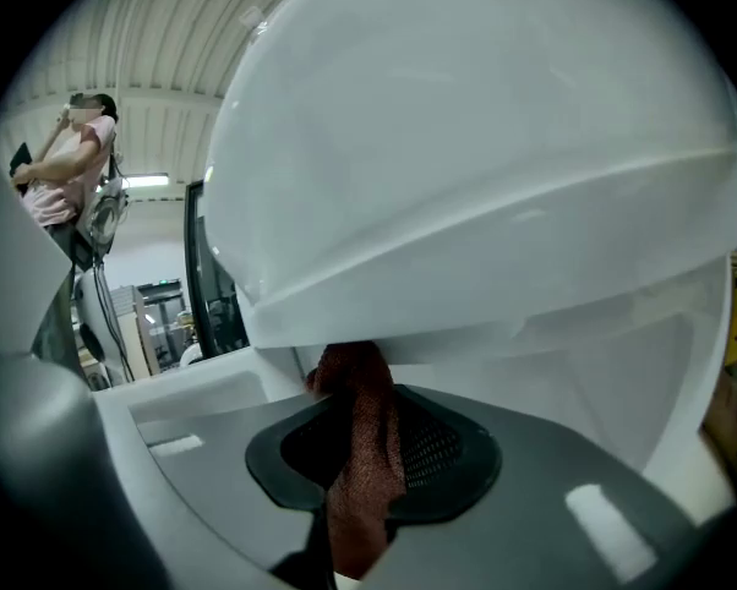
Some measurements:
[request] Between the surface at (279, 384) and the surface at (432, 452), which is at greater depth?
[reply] The surface at (279, 384).
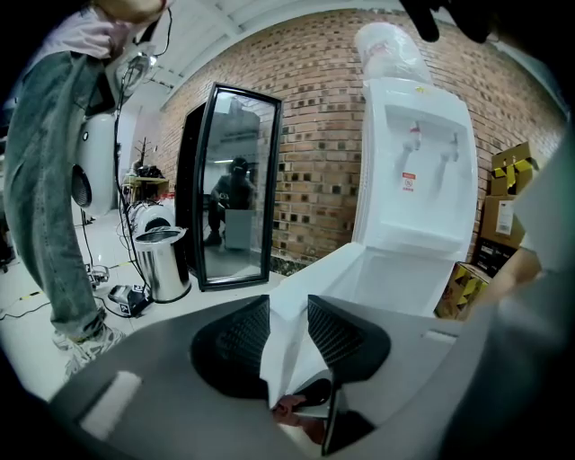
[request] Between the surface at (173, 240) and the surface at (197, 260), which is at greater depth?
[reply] The surface at (197, 260).
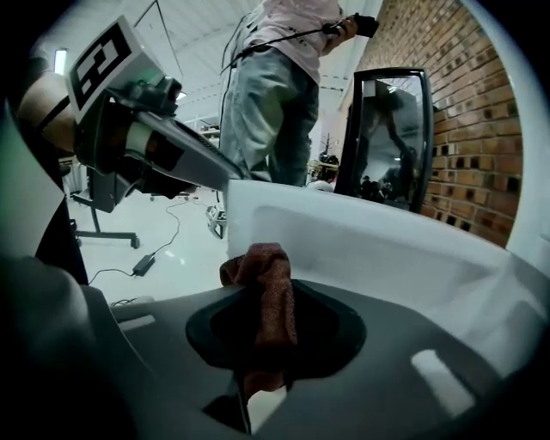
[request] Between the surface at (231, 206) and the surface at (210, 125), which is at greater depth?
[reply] The surface at (210, 125).
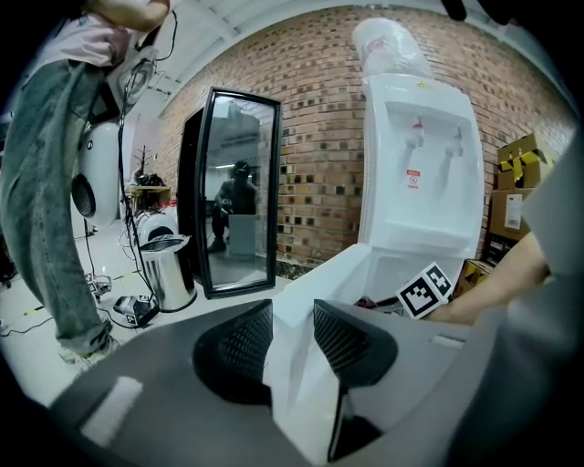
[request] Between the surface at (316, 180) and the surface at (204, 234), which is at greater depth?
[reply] The surface at (316, 180).
